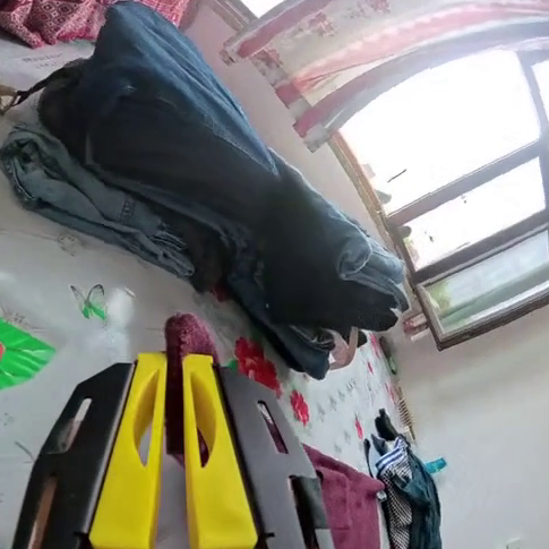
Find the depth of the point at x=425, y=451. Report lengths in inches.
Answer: 79.2 in from the camera.
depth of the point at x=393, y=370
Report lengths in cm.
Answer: It's about 255.3 cm away.
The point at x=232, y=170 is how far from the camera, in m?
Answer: I'd say 0.437 m.
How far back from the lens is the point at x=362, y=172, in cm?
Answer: 207.9 cm.
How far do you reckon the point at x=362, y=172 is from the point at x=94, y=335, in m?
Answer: Somewhere around 2.076 m.
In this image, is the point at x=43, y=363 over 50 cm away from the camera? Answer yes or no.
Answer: No.
